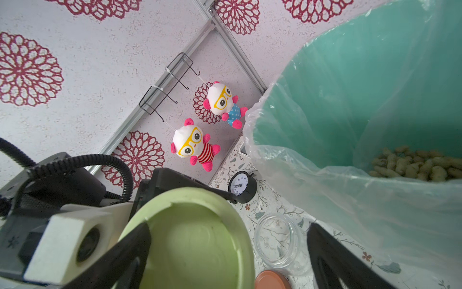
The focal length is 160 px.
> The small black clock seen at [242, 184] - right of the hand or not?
Yes.
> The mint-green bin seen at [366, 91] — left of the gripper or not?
No.
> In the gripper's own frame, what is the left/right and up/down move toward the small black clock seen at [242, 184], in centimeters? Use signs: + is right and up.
4, -25
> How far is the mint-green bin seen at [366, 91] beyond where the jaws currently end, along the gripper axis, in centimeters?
20
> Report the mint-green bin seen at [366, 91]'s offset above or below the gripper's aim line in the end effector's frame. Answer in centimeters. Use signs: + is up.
4
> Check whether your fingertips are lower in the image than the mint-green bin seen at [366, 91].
Yes.
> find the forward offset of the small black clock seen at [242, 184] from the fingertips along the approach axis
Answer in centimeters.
34
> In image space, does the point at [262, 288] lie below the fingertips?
Yes.
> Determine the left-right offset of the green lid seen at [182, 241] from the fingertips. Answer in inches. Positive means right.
-1
